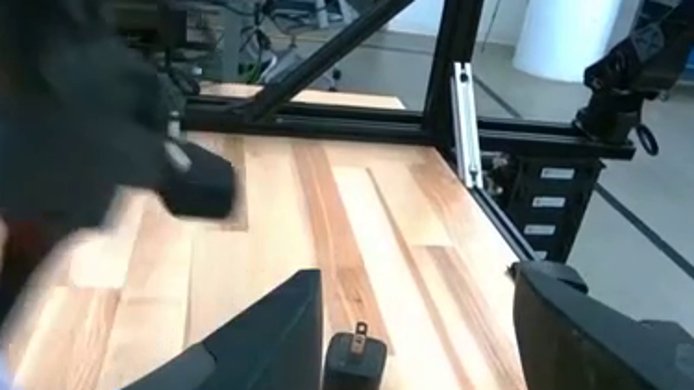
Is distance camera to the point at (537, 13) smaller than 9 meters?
yes

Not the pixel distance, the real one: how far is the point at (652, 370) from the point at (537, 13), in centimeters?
Just about 439.6 centimeters.

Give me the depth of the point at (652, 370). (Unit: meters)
I'd estimate 0.066 meters.

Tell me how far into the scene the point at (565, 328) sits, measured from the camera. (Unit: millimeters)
Its depth is about 82 millimeters.

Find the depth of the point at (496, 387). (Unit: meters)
Around 0.375 meters.

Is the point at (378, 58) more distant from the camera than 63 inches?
yes

